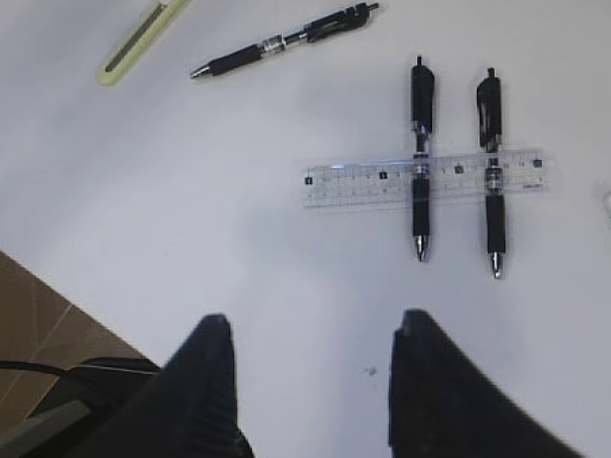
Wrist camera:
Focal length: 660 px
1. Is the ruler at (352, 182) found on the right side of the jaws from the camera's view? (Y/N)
Y.
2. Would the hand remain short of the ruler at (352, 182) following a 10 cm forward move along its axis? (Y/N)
Y.
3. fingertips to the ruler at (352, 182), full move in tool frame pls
Right: 3.6 cm; down: 10.6 cm; forward: 30.9 cm.
